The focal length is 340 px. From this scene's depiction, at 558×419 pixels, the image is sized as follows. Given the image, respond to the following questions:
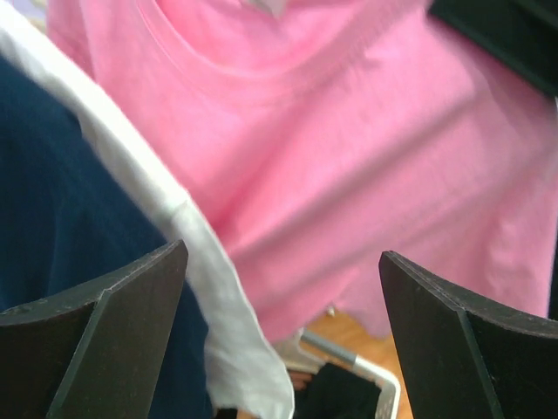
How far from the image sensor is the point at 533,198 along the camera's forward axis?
0.735ft

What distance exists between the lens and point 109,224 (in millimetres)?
182

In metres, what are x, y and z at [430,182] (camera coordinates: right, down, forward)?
(0.099, -0.020, 0.229)

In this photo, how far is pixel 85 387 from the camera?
7.6 centimetres

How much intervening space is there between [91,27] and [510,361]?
1.102ft

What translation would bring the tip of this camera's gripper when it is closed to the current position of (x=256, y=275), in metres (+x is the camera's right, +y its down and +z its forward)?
(-0.024, 0.039, 0.162)

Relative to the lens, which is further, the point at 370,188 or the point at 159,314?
the point at 370,188

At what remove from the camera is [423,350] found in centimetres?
10.2

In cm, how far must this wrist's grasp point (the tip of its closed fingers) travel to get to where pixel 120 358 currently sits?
7.5

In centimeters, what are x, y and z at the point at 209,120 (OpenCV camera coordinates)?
(-5.7, -7.0, 25.9)

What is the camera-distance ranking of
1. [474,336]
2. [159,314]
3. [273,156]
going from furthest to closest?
[273,156] → [159,314] → [474,336]

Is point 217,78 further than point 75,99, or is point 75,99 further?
point 217,78

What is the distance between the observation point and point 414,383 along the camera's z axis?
0.108 metres

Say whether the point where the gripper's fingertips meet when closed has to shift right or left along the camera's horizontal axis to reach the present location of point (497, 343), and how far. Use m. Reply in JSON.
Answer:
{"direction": "right", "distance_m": 0.043}

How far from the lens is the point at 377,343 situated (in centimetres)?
58.5

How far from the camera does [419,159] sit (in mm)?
221

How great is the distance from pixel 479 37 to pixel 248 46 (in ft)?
0.494

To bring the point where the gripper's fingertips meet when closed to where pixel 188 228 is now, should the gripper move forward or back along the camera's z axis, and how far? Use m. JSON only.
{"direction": "forward", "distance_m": 0.061}

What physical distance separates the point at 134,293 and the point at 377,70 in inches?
7.09

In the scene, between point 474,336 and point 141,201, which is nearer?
point 474,336

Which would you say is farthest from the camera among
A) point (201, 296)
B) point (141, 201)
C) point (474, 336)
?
point (201, 296)

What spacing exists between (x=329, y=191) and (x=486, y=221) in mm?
117

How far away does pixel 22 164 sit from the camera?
6.99 inches

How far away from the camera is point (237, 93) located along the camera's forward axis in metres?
0.242

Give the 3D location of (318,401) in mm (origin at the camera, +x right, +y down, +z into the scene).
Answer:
(38, 211, 379)

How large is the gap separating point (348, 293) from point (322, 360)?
229 millimetres

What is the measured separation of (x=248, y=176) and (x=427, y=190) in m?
0.135
